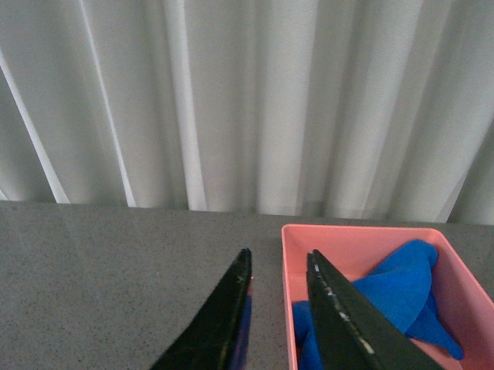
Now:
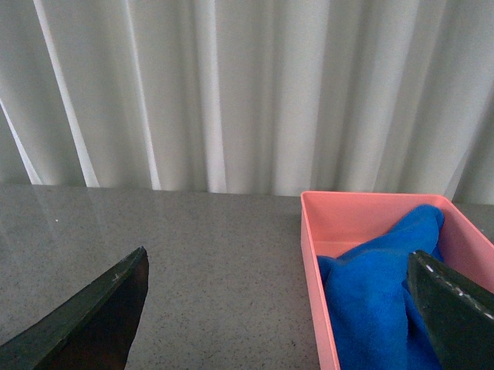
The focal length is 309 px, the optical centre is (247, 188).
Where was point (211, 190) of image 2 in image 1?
[191, 208]
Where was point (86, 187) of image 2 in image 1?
[55, 204]
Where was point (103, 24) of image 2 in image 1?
[59, 28]
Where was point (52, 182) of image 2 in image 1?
[18, 197]
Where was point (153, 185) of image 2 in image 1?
[128, 201]
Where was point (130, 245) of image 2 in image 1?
[97, 279]
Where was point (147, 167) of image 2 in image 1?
[121, 183]
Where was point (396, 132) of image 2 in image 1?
[389, 151]
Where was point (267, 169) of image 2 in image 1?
[250, 185]
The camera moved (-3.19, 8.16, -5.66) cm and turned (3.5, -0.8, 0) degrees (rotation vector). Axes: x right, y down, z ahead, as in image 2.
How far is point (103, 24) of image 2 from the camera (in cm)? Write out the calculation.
Same point in image 1: (59, 28)
Lens distortion: small
Without the rotation = (59, 28) rotated by (-3.5, 0.8, 0) degrees = (70, 52)
Disparity in x = 70 - 103 = -33 px
Pixels from centre = 70 - 247 = -177 px
Depth = (focal length * move right - pixels from centre * move ahead) / disparity = (309 * (-3.19) - (-177) * (-5.66)) / (-33) = (-985.71 - 1001.82) / (-33) = -1987.53 / (-33) = 60.2 cm
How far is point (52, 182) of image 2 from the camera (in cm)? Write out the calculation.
Same point in image 1: (18, 197)
Lens distortion: small
Without the rotation = (18, 197) rotated by (-3.5, 0.8, 0) degrees = (24, 216)
Disparity in y = 216 - 182 = 34 px
Pixels from centre = 216 - 188 = 28 px
Depth = (focal length * move down - pixels from centre * move ahead) / disparity = (309 * 8.16 - 28 * (-5.66)) / 34 = (2521.44 - (-158.48)) / 34 = 2679.92 / 34 = 78.8 cm
